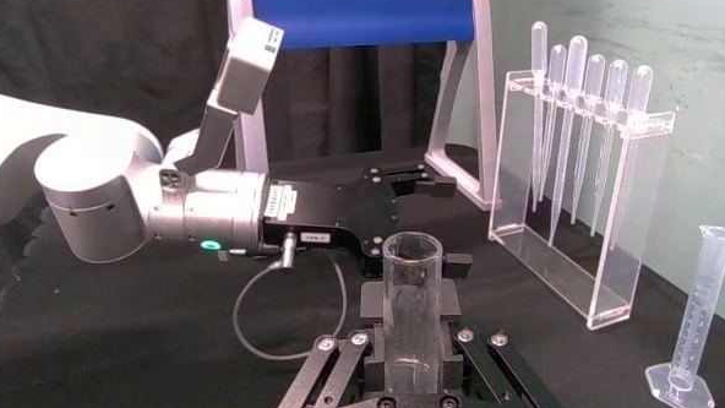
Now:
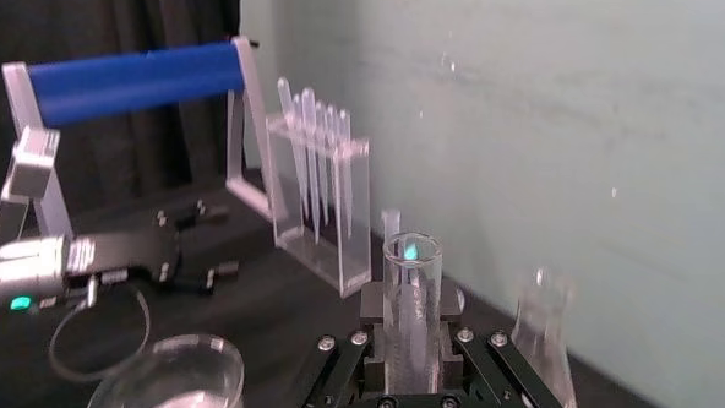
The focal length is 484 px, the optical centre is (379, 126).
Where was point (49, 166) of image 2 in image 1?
[268, 67]
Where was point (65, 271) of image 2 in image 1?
[262, 218]
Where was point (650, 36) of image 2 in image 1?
out of view
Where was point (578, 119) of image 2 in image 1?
out of view
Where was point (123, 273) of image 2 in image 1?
[325, 236]
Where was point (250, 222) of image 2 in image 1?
[454, 205]
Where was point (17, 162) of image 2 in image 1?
[231, 56]
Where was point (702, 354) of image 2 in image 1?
out of view
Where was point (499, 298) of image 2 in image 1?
out of view
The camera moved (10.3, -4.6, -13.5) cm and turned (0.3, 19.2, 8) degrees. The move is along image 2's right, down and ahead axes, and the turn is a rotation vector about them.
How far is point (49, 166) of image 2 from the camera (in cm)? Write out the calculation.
Same point in image 1: (268, 67)
Lens distortion: small
Without the rotation = (268, 67) rotated by (-0.3, -19.2, -8) degrees = (67, 92)
Shift in y = 92 − 166 = -74 px
Pixels from centre = 92 − 126 = -34 px
Depth = (focal length × move down − pixels from centre × move ahead) / shift = (484 × (-4.6) − (-34) × (-13.5)) / (-74) = (-2226.4 − 459) / (-74) = -2685.4 / (-74) = 36.3 cm
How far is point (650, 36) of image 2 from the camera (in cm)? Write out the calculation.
Same point in image 1: out of view, so can't triangulate
Depth by eye ≈ 62.2 cm
